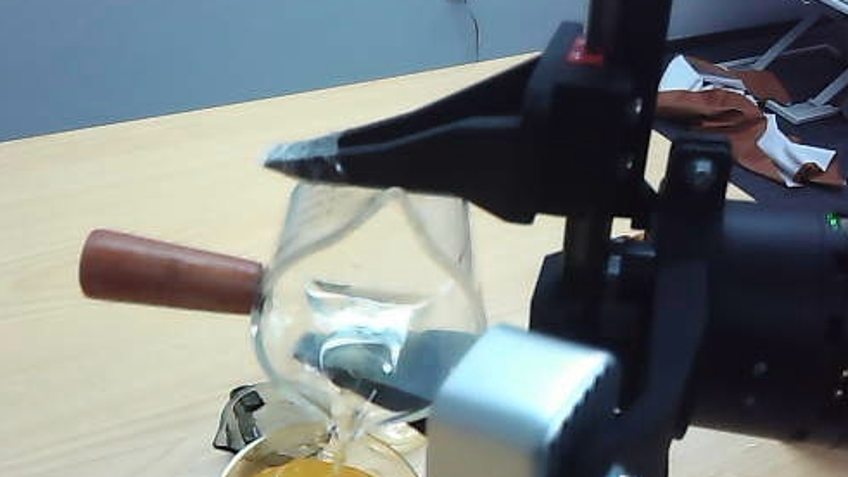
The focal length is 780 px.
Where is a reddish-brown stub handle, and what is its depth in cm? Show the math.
Pixel: (125, 267)
Edges: (82, 261), (257, 290)
Size in the image = √((257 - 82)² + (290 - 261)²) = 177 px
Actual size ≈ 4.5 cm
Distance from the camera = focal length · actual size / size in the image = 780 · 4.5 / 177 = 19.8 cm
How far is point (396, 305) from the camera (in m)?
0.195
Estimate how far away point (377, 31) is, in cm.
224.7
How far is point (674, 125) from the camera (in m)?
2.757
